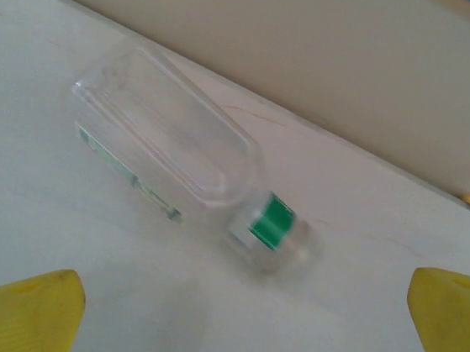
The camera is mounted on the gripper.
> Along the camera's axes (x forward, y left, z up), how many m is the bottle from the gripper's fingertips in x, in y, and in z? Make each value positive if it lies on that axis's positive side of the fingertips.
(0.076, 0.051, 0.059)
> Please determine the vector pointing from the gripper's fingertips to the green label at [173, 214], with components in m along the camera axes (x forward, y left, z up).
(0.094, 0.039, 0.006)
